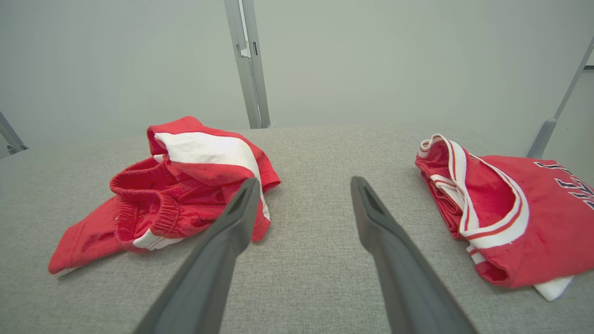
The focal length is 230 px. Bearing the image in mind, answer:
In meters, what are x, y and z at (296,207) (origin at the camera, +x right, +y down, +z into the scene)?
(0.001, 0.046, 0.256)

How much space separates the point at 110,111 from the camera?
0.788 metres

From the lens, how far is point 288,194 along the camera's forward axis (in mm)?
275

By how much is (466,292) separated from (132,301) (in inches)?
10.58

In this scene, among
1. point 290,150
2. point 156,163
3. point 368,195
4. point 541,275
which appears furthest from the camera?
point 290,150

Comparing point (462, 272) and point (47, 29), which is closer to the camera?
point (462, 272)

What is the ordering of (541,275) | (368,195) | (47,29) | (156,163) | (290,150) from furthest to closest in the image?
1. (47,29)
2. (290,150)
3. (156,163)
4. (541,275)
5. (368,195)

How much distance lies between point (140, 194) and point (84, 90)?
825 mm

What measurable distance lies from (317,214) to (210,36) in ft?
2.110

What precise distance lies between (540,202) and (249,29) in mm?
708

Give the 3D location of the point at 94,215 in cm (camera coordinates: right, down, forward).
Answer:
(-21.2, 5.2, 23.3)

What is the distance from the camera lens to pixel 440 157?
0.263 m

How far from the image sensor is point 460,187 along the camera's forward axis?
22.2cm

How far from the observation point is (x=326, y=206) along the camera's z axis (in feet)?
0.837

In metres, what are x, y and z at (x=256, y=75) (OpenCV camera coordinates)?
(-0.122, -0.283, 0.712)

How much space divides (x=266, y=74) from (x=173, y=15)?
29.9 centimetres

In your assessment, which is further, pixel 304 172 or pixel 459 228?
pixel 304 172

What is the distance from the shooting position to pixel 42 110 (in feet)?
2.612

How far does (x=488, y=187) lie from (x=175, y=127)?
334 mm

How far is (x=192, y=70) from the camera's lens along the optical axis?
0.701 metres

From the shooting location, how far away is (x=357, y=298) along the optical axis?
17.6cm

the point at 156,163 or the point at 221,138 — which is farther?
the point at 156,163

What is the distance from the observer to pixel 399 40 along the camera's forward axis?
2.095ft
